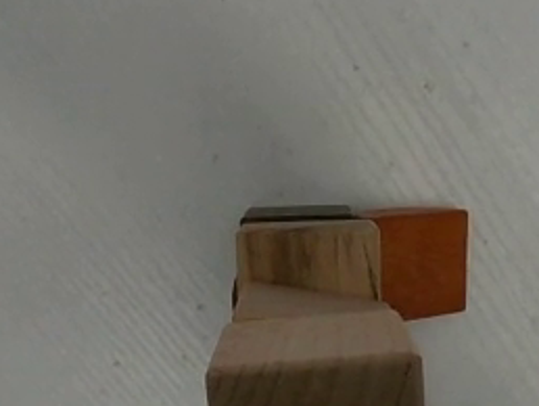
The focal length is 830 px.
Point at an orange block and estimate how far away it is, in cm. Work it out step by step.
Position in the image: (425, 241)
Edge pixels: (413, 208), (413, 319)
Apparent size = 319 − 208 = 111 px
Physical size ≈ 3.1 cm
Depth = focal length × physical size ÷ apparent size = 830 × 3.1 ÷ 111 = 23.2 cm
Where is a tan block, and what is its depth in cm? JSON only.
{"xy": [314, 394], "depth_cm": 11.3}
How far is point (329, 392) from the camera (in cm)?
11.3
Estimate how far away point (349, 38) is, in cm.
22.6
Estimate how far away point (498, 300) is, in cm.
24.4
